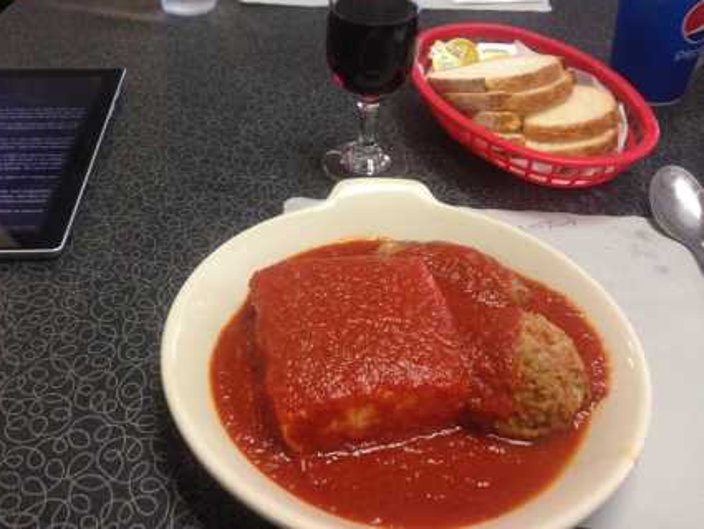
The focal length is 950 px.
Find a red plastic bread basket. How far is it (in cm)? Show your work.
Location: (524, 155)
Edges: (416, 63), (645, 155)
Size in pixels = √((645 - 416)² + (155 - 63)²) = 247 px
Actual size ≈ 18.4 cm
Distance from the camera = focal length × actual size / size in pixels = 950 × 18.4 / 247 = 70.8 cm
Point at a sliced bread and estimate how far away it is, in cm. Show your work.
Location: (499, 75)
Edges: (429, 82), (562, 67)
Size in pixels = √((562 - 429)² + (82 - 67)²) = 134 px
Actual size ≈ 10.6 cm
Distance from the camera = focal length × actual size / size in pixels = 950 × 10.6 / 134 = 75.1 cm
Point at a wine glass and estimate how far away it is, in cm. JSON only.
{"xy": [370, 42], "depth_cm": 69.0}
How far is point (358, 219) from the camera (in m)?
0.637
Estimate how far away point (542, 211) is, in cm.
70.0
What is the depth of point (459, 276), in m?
0.582
